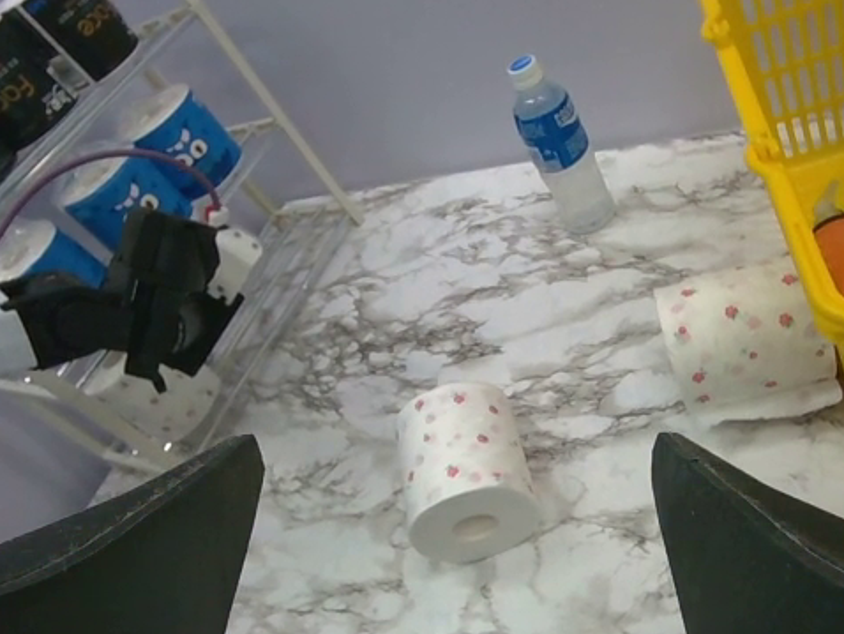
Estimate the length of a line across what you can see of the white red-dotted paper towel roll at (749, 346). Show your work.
Physical size ≈ 11.9 cm
Opposite edges: (733, 268), (764, 417)
Size in pixels = √((764 − 733)² + (417 − 268)²) = 152 px
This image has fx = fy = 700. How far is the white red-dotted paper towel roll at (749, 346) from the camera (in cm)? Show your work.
Distance = focal length × physical size / size in pixels = 700 × 11.9 / 152 = 54.8 cm
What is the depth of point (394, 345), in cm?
83.7
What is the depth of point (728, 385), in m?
0.535
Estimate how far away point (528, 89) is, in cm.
68.9
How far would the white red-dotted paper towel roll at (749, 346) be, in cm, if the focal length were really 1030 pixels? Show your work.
Distance = focal length × physical size / size in pixels = 1030 × 11.9 / 152 = 80.6 cm
